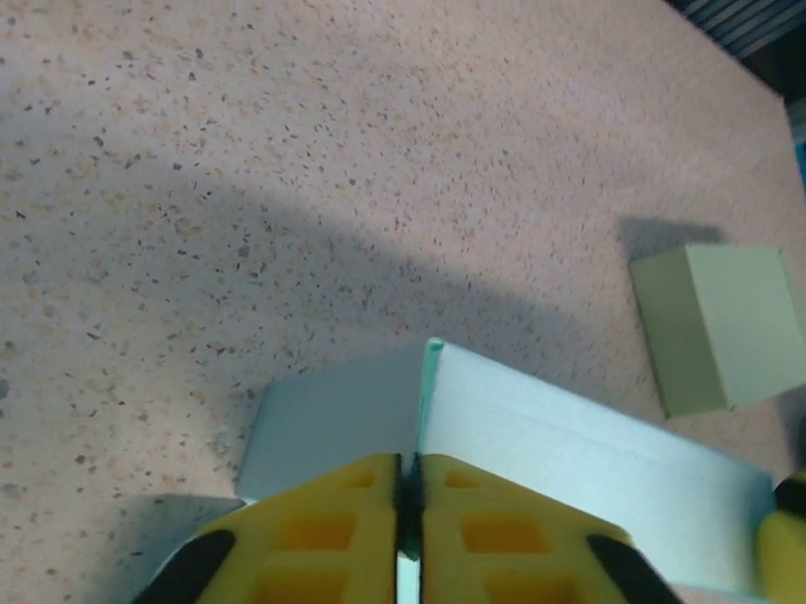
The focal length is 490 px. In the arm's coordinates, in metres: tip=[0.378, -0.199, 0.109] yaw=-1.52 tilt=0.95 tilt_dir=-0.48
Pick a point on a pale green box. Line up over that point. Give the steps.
Pale green box: at (717, 324)
Where the gripper would land: (291, 471)
Error right in the image ≈ 0.266 m
Error up in the image ≈ 0.083 m
Image right, in the arm's axes = (cos(yaw), sin(yaw)) = (cos(-1.52), sin(-1.52)) = (0.051, -0.999)
Image up, in the arm's axes = (-sin(yaw), cos(yaw)) = (0.999, 0.051)
Move = error right × image right + error up × image up = 0.266 × (0.051, -0.999) + 0.083 × (0.999, 0.051) = (0.096, -0.262) m
Goal = tip + move = (0.378, -0.199) + (0.096, -0.262) = (0.474, -0.461) m
Length of the move = √(0.096² + (-0.262)²) = 0.279 m
Lined up already (within 0.02 m)? 0.279 ≥ 0.02, so no
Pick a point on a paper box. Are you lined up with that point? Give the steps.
Paper box: at (566, 427)
Where the gripper would land: (291, 471)
Error right in the image ≈ 0.044 m
Error up in the image ≈ 0.011 m
Image right, in the arm's axes = (cos(yaw), sin(yaw)) = (cos(-1.52), sin(-1.52)) = (0.051, -0.999)
Image up, in the arm's axes = (-sin(yaw), cos(yaw)) = (0.999, 0.051)
Move = error right × image right + error up × image up = 0.044 × (0.051, -0.999) + 0.011 × (0.999, 0.051) = (0.013, -0.043) m
Goal = tip + move = (0.378, -0.199) + (0.013, -0.043) = (0.391, -0.242) m
Length of the move = √(0.013² + (-0.043)²) = 0.045 m
Lined up (within 0.02 m)? 0.045 ≥ 0.02, so no
